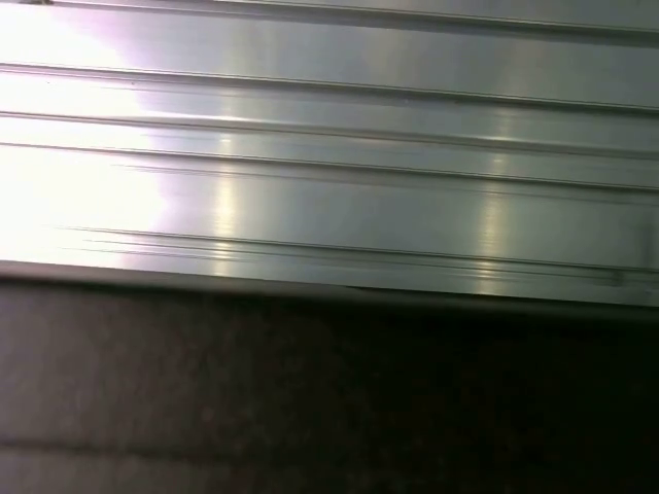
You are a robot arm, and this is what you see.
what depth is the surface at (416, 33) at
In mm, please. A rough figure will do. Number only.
203
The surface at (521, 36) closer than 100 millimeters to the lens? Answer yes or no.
No.
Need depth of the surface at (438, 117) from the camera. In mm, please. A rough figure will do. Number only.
201
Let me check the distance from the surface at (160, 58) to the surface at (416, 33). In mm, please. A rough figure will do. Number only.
130
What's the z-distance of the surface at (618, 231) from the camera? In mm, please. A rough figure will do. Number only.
210
